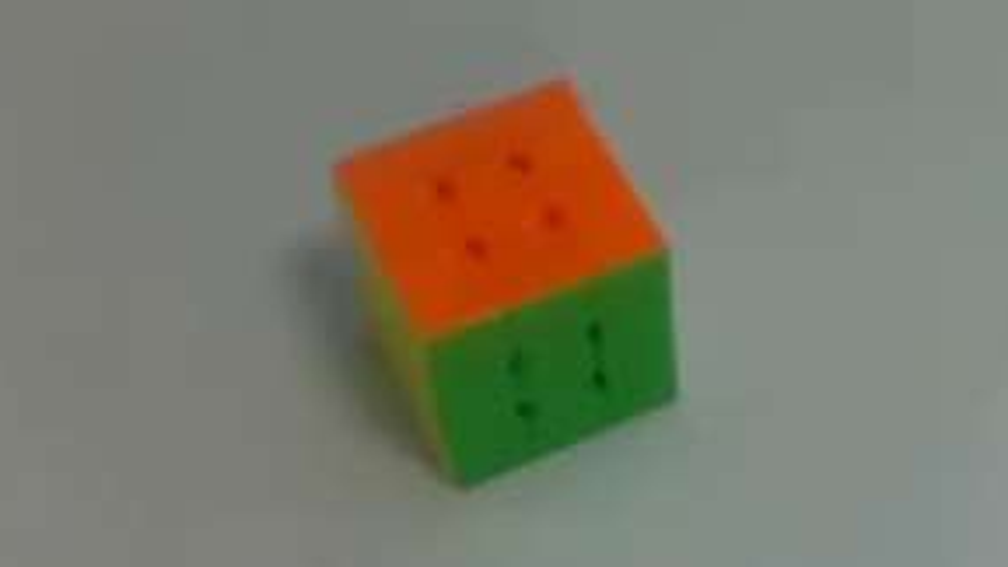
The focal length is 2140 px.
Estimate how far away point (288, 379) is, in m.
0.480
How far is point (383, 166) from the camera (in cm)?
45.1
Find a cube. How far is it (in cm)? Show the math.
Position in the image: (516, 274)
Opposite edges: (451, 121), (581, 435)
Size in the image = sqrt((581 - 451)^2 + (435 - 121)^2) = 340 px
Actual size ≈ 7.3 cm
Depth = focal length * actual size / size in the image = 2140 * 7.3 / 340 = 45.9 cm
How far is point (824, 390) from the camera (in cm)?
47.3
